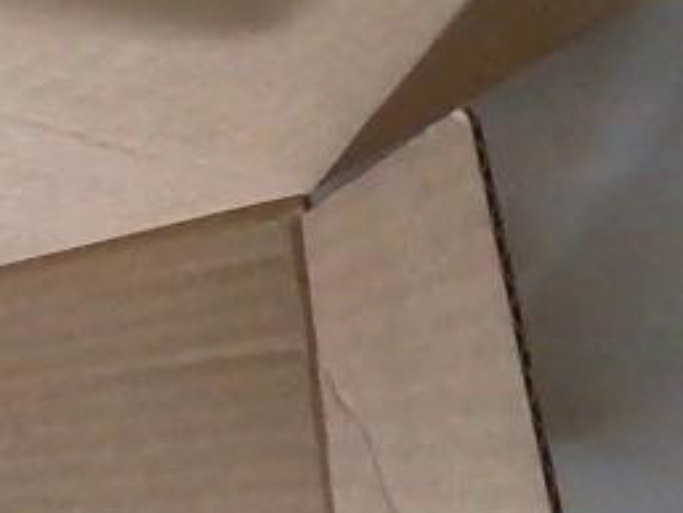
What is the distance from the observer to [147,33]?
0.300 feet

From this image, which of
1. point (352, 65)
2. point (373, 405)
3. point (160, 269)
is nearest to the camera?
point (352, 65)

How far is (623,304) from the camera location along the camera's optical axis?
11.7cm

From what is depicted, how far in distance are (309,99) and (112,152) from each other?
0.02m

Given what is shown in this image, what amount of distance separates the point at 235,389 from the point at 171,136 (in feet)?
0.14

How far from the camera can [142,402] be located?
15.5 centimetres

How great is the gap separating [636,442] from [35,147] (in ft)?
0.24

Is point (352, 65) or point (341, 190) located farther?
point (341, 190)

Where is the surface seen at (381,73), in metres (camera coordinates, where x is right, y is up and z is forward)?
(0.004, 0.020, 0.111)

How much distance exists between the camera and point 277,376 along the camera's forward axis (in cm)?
14.3

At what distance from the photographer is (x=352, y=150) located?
131 millimetres

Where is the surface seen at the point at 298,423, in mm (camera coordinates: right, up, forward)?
(-6, -22, 141)

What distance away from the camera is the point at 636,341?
0.382 feet

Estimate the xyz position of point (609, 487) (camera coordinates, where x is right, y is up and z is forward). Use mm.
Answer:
(30, -26, 118)

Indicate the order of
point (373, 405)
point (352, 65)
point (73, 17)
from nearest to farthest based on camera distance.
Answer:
1. point (73, 17)
2. point (352, 65)
3. point (373, 405)

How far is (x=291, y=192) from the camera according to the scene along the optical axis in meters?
0.14

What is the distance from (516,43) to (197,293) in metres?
0.06

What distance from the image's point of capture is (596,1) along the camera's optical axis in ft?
0.36

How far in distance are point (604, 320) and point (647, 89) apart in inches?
1.05

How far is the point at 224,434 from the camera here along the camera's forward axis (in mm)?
147

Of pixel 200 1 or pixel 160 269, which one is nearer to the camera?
pixel 200 1

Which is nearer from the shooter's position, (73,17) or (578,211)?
(73,17)

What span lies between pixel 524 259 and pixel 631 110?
21 millimetres
